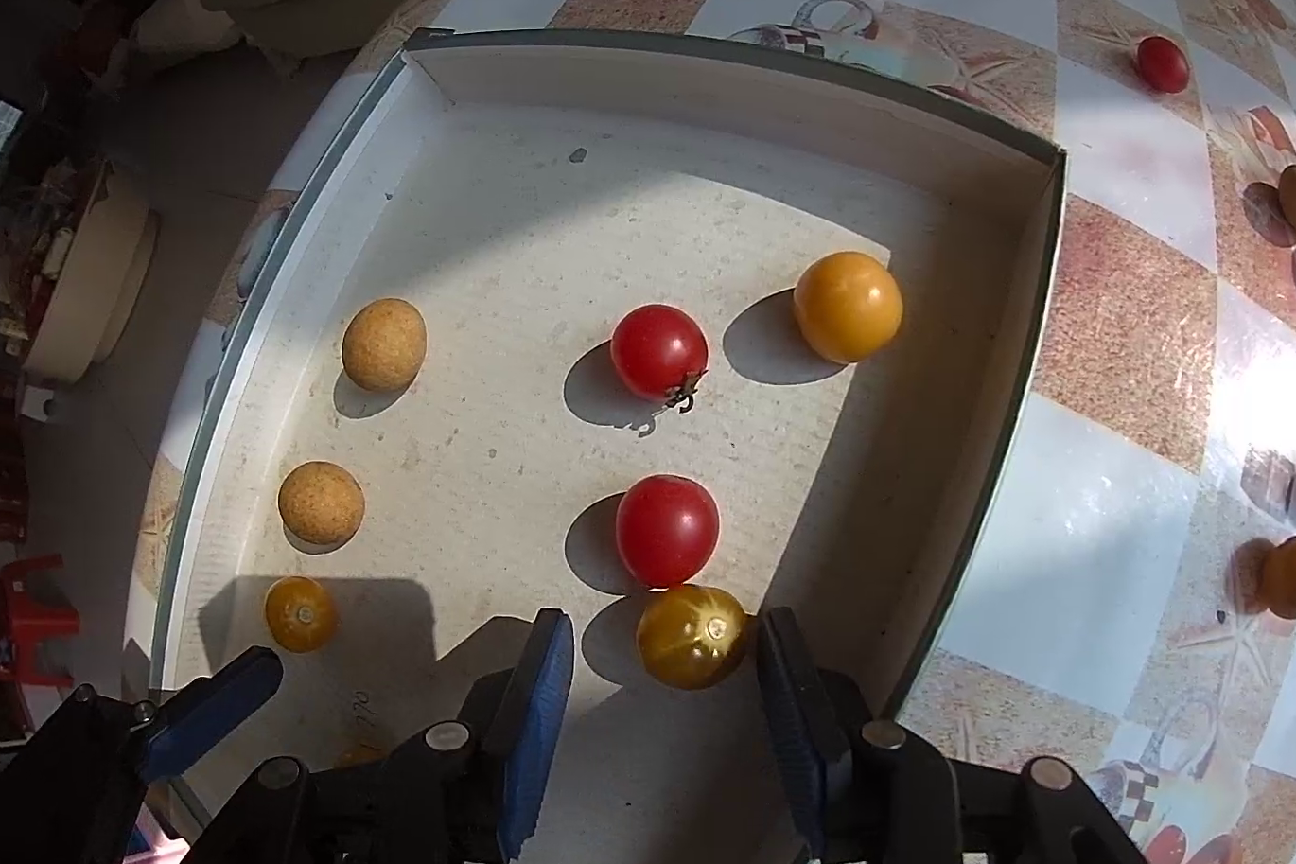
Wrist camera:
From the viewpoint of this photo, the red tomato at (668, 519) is 11.9 centimetres away.
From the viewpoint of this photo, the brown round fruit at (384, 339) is 14.1 centimetres away.
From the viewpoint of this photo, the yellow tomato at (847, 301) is 11.3 centimetres away.
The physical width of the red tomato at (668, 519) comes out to 2.2 centimetres.
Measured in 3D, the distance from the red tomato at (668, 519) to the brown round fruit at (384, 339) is 9.2 centimetres.
